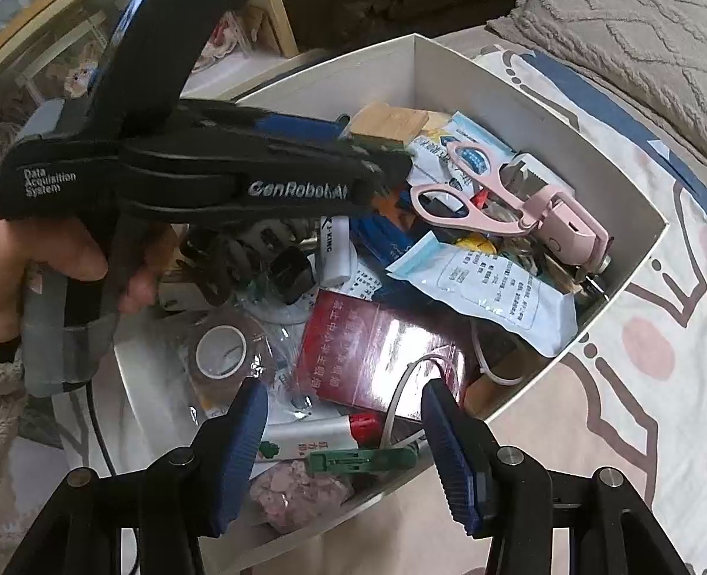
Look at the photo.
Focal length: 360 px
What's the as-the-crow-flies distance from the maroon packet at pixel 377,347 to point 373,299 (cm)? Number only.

4.4

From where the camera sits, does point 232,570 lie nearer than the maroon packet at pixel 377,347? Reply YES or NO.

YES

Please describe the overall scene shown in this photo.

A white open box filled with assorted small household items, including pink-handled scissors, a roll of tape and several packets, rests on patterned fabric. A hand at the left holds a dark handheld device over the box, while two black gripper jaws extend into view from the bottom edge.

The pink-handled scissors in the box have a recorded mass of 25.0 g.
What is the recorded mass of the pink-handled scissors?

25.0 g

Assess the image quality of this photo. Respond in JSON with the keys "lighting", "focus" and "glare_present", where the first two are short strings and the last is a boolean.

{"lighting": "moderate indoor light", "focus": "slightly soft", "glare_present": true}

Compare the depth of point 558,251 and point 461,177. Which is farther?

point 461,177

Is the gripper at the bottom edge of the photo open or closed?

The gripper is open, with a clear gap between its two jaws.

